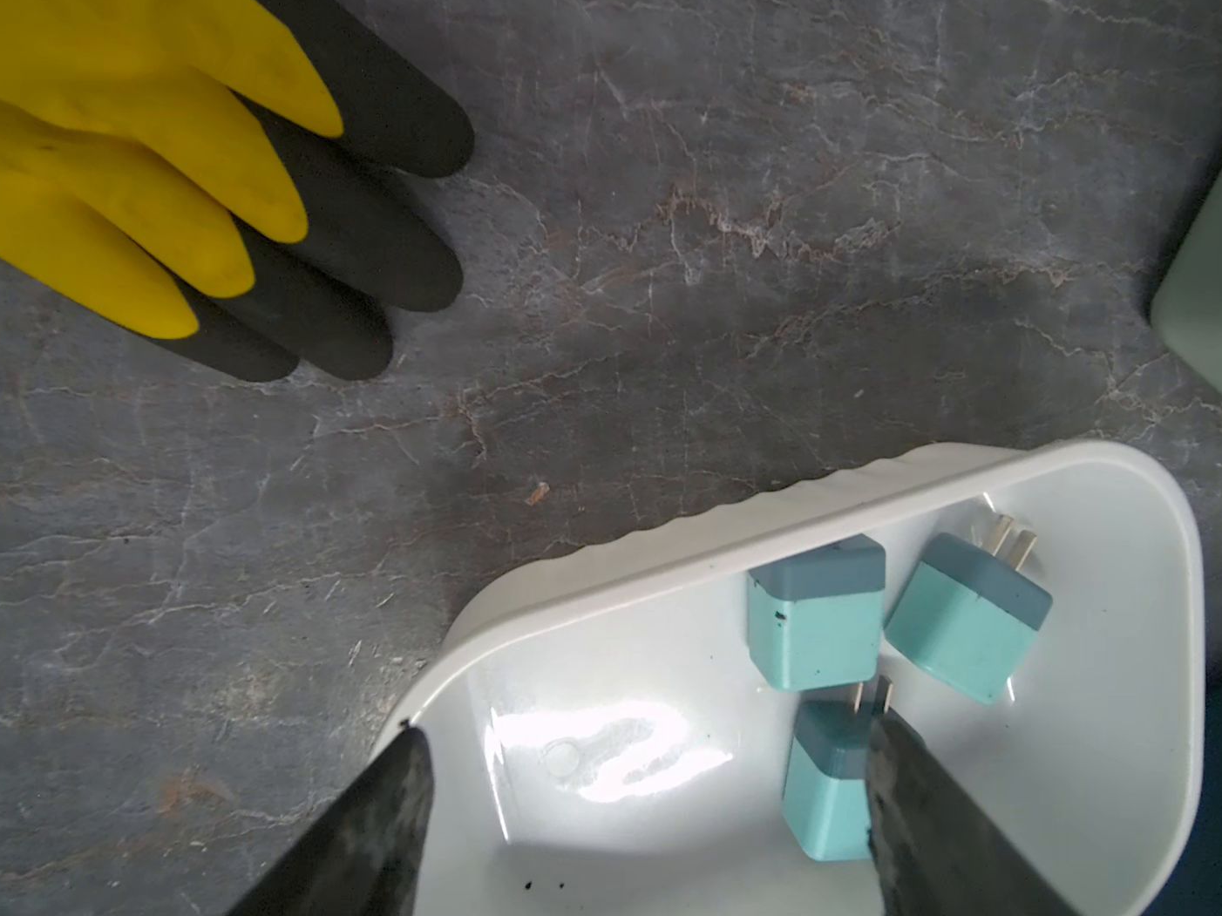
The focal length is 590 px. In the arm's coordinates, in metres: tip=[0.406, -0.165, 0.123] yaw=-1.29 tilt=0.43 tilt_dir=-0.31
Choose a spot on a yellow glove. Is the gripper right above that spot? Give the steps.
Yellow glove: at (15, 76)
Going straight down, the gripper lands at: (565, 577)
Gap right in the image ≈ -0.125 m
Gap up in the image ≈ 0.126 m
Image right, in the arm's axes = (cos(yaw), sin(yaw)) = (cos(-1.29), sin(-1.29)) = (0.277, -0.961)
Image up, in the arm's axes = (-sin(yaw), cos(yaw)) = (0.961, 0.277)
Move = gap right × image right + gap up × image up = -0.125 × (0.277, -0.961) + 0.126 × (0.961, 0.277) = (0.086, 0.155) m
Target = tip + move = (0.406, -0.165) + (0.086, 0.155) = (0.492, -0.010) m
Distance to move = √(0.086² + 0.155²) = 0.177 m
Lined up (within 0.02 m)? 0.177 ≥ 0.02, so no
